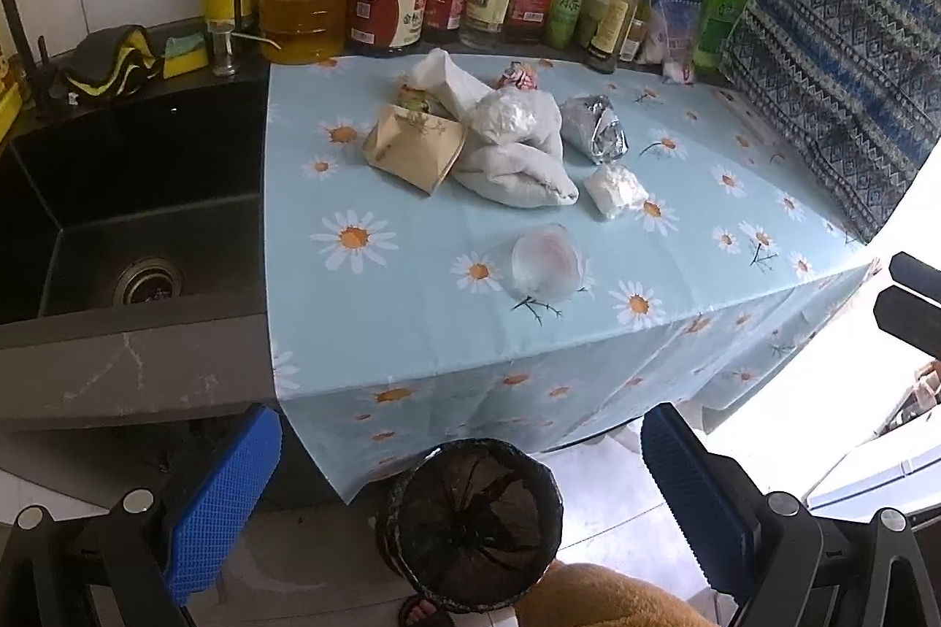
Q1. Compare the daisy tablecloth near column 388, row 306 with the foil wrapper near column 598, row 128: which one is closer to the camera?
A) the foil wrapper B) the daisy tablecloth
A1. B

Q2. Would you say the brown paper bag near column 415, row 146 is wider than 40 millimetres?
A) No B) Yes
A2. B

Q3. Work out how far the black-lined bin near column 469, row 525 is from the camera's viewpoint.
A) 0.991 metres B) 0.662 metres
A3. B

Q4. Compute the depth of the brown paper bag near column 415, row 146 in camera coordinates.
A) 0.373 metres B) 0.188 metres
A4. A

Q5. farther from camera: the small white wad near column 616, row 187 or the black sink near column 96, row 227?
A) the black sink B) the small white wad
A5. A

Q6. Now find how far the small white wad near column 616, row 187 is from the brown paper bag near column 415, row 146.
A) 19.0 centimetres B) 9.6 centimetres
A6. A

